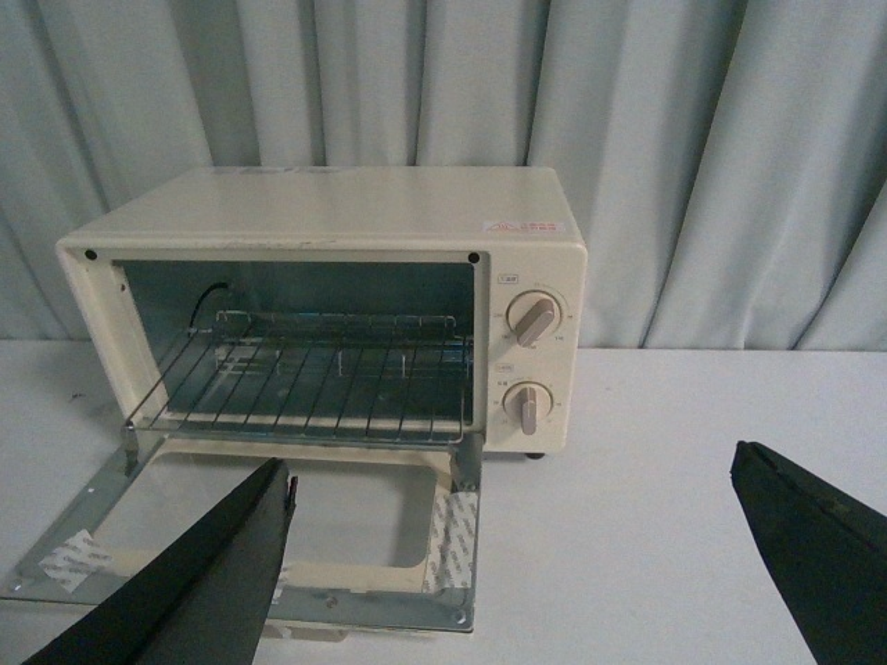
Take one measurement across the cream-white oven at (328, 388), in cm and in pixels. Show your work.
Physical size ≈ 35.7 cm
Edge pixels: (103, 365), (568, 413)
Apparent size = sqrt((568 - 103)^2 + (413 - 365)^2) = 467 px
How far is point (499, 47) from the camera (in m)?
0.47
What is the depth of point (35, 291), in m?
0.61
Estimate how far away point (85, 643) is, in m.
0.06
